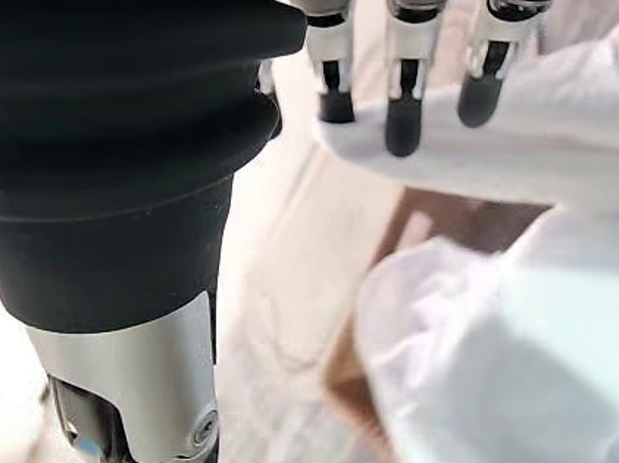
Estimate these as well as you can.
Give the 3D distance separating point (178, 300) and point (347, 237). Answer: roughly 70.5 centimeters
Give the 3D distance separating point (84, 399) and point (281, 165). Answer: roughly 97.4 centimeters
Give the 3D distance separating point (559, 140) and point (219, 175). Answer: roughly 15.9 centimeters
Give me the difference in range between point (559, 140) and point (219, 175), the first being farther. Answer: roughly 10.8 centimeters
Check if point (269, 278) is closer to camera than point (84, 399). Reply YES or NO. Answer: NO
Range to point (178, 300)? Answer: roughly 9.6 centimeters
